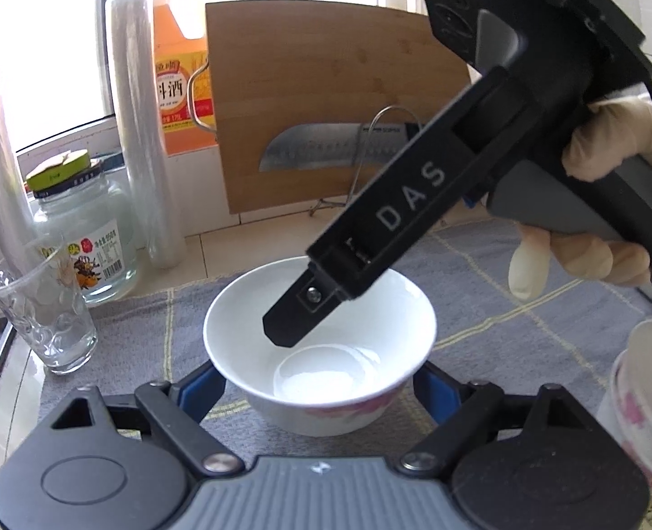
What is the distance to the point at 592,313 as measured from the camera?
259 mm

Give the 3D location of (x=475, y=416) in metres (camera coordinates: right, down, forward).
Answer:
(0.039, 0.038, 0.074)

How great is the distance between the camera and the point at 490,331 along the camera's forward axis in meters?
0.250

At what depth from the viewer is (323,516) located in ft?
0.140

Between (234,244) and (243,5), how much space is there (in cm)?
28.8

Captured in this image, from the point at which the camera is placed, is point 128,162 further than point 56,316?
Yes

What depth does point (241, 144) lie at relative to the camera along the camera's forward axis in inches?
12.36

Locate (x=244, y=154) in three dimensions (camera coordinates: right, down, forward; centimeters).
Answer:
(-8.0, -11.0, 31.6)

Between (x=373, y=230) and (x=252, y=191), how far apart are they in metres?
0.269

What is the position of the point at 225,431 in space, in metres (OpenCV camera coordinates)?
(-0.061, 0.100, 0.181)

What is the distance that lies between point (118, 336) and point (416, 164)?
0.281 m

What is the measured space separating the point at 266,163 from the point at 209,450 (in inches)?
11.79

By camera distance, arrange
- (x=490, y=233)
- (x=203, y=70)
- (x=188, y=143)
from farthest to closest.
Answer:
(x=490, y=233)
(x=188, y=143)
(x=203, y=70)

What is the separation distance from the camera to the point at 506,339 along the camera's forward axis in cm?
24.1

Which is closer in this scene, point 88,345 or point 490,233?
point 88,345

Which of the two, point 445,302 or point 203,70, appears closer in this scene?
point 445,302

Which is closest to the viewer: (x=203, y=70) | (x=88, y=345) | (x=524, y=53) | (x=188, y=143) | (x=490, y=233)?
(x=524, y=53)

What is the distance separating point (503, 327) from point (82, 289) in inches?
15.40

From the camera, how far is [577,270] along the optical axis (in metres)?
0.111

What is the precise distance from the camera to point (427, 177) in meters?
0.072

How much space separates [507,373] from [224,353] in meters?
0.196

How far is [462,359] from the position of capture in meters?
0.227

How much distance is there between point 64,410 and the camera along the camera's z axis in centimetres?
6.5
